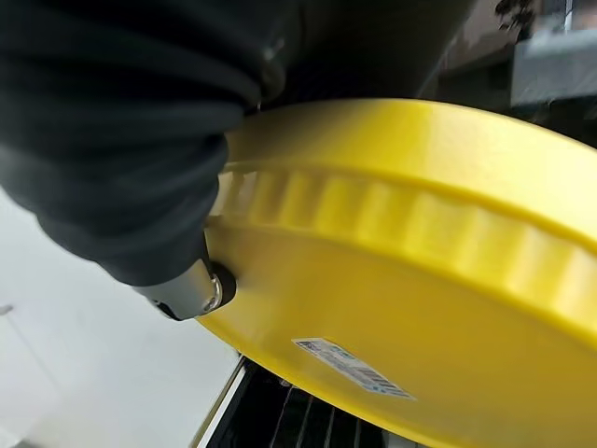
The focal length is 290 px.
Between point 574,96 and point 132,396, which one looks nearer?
point 574,96

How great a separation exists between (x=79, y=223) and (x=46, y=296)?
42.0 centimetres

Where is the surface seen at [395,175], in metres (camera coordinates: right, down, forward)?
(0.024, -0.014, 0.063)

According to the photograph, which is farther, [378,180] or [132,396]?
[132,396]

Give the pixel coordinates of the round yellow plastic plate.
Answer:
(400, 271)

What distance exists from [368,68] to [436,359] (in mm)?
120

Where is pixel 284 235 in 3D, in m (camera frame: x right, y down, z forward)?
(0.000, -0.001, 0.079)

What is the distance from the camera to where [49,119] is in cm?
4.7

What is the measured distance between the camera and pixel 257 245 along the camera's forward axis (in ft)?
0.377

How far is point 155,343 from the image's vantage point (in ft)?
1.178

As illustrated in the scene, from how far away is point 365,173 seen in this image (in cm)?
6.5

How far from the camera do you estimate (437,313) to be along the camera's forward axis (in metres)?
0.098

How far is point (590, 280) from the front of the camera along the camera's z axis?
0.056 m

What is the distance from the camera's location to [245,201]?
84mm

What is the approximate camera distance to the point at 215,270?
13.7 centimetres

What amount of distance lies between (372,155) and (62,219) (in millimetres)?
67

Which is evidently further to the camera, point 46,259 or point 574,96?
point 46,259

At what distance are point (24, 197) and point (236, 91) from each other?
0.155ft
